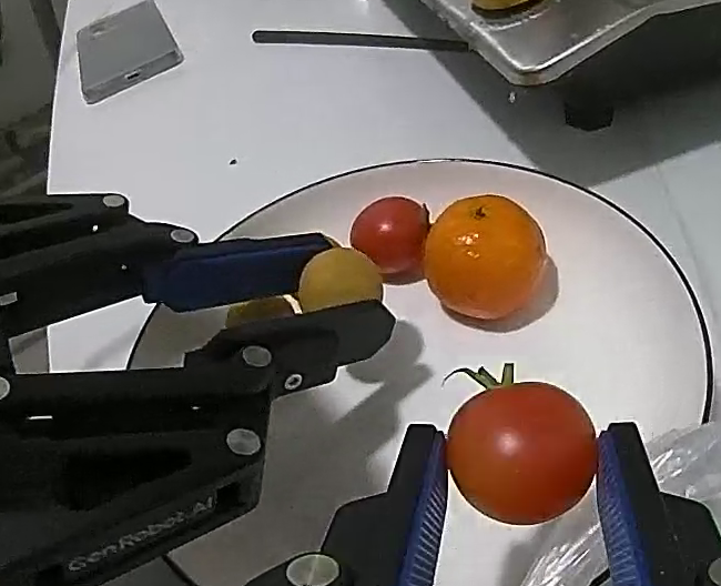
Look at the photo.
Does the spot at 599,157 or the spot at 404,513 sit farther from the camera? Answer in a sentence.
Of the two, the spot at 599,157 and the spot at 404,513, the farther is the spot at 599,157.

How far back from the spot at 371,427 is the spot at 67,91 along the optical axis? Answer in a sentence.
The spot at 67,91 is more remote from the camera than the spot at 371,427 by 27.2 cm.

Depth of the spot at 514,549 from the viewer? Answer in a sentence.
The spot at 514,549 sits 16.7 cm from the camera.

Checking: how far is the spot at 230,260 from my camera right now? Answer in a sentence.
The range from the camera to the spot at 230,260 is 19.5 cm.

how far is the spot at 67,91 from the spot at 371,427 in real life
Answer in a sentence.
Going straight from the spot at 371,427 to the spot at 67,91 covers 40.7 cm.

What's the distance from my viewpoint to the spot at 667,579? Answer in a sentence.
The distance from the camera to the spot at 667,579 is 7.3 cm.

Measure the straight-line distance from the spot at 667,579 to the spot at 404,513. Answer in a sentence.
The segment joining the spot at 667,579 and the spot at 404,513 has a length of 3.8 cm.

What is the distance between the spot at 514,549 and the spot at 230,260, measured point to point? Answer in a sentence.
As the crow flies, the spot at 514,549 to the spot at 230,260 is 11.1 cm.

